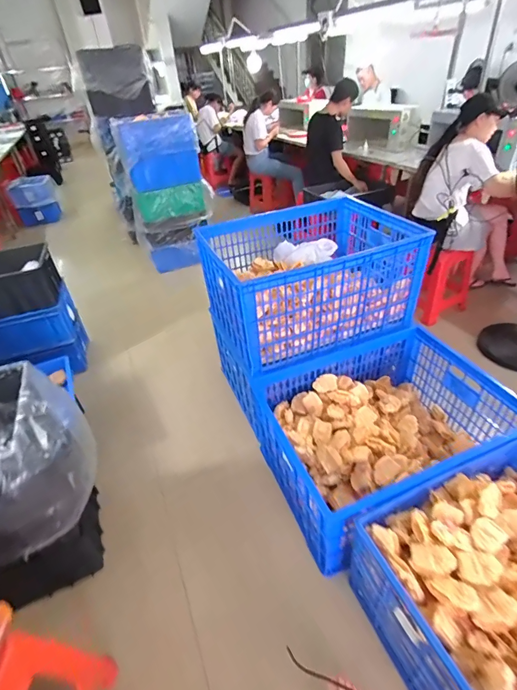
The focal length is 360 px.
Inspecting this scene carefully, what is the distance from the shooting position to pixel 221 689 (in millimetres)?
1022

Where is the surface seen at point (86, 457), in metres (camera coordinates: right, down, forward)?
(-0.574, 0.376, 1.212)

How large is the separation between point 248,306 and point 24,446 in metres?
0.760

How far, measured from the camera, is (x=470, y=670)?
782mm

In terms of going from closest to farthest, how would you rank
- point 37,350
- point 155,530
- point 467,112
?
point 155,530
point 37,350
point 467,112

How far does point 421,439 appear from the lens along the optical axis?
4.681 feet

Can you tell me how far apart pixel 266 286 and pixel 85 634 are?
119.2 centimetres

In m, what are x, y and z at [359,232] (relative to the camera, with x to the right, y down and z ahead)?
(0.509, -0.567, 1.826)

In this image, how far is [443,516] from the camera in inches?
38.83

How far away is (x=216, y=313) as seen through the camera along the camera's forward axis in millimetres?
1703

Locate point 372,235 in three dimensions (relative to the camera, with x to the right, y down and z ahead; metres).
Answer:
(0.550, -0.532, 1.758)

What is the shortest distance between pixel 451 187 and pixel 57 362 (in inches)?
86.76

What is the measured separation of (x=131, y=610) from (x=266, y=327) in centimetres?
100.9

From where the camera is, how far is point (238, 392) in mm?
1769

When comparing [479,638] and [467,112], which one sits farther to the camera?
[467,112]

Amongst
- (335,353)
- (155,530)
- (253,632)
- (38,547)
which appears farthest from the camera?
(335,353)

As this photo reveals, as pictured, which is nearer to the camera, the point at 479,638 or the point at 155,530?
the point at 479,638

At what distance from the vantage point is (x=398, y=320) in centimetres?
162.1

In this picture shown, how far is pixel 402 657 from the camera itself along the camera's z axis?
962 mm

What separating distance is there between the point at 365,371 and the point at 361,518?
795mm

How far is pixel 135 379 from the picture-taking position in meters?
2.132

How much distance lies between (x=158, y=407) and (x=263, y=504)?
0.744 meters

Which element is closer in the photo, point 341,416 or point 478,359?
point 341,416
